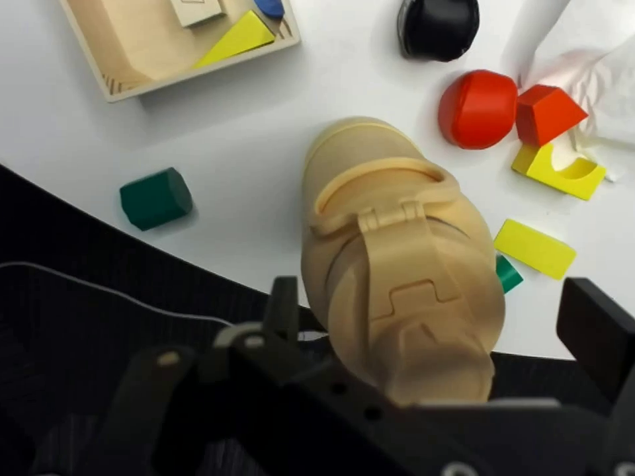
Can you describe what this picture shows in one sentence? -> A close view from above shows a tan plastic bottle-like container with a flip lid near dark gripper parts, with colourful blocks, a shallow wooden box and some crumpled white material on a white surface.
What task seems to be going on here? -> The gripper seems to be reaching for or handling the tan container among the blocks.
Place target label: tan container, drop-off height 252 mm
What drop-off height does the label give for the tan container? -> The label gives a drop-off height of 252 mm.
distance camera the spot at x=614, y=164
Measure in centimetres. Answer in JSON. -> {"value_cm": 40.0}
Am I right that the red block located at x=479, y=109 is closer to the camera than the spot at x=220, y=449, or not? Answer in JSON. -> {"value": true}
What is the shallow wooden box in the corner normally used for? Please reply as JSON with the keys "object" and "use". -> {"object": "shallow wooden box", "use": "holding and storing small items such as toy blocks"}
Find the depth of the spot at x=201, y=108. Measure in centimetres. Answer in JSON. -> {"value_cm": 38.4}
Straight-line distance, the red block located at x=479, y=109 to the spot at x=614, y=164, in centimetres? Answer in JSON. -> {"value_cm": 14.8}
